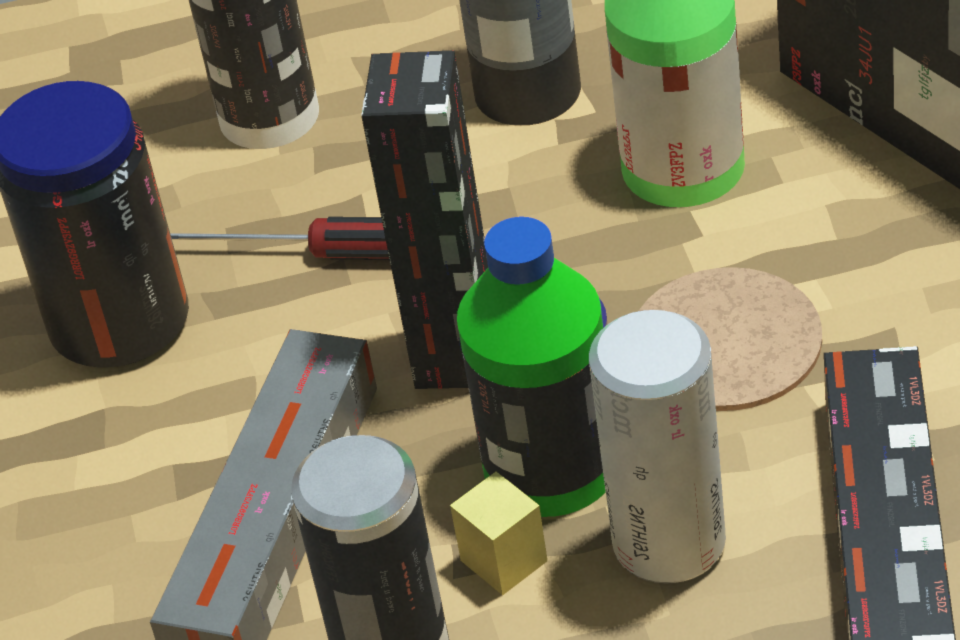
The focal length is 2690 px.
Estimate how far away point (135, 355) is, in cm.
137.3
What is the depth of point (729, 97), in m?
1.381
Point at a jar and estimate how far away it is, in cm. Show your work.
Position in the image: (90, 224)
Edge pixels: (50, 84), (127, 364)
Size in the image = √((127 - 50)² + (364 - 84)²) = 290 px
Actual size ≈ 15.0 cm
Distance from the camera = focal length · actual size / size in the image = 2690 · 15.0 / 290 = 139.1 cm
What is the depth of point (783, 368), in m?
1.323
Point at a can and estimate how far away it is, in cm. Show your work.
Position in the image: (659, 444)
Edge pixels: (601, 452), (717, 440)
Size in the image = √((717 - 601)² + (452 - 440)²) = 117 px
Actual size ≈ 5.2 cm
Distance from the camera = focal length · actual size / size in the image = 2690 · 5.2 / 117 = 119.6 cm
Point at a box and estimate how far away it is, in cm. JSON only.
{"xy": [425, 203], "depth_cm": 125.4}
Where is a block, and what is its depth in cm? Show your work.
Position in the image: (499, 533)
Edge pixels: (469, 492), (530, 573)
Size in the image = √((530 - 469)² + (573 - 492)²) = 101 px
Actual size ≈ 4.9 cm
Distance from the camera = focal length · actual size / size in the image = 2690 · 4.9 / 101 = 130.5 cm
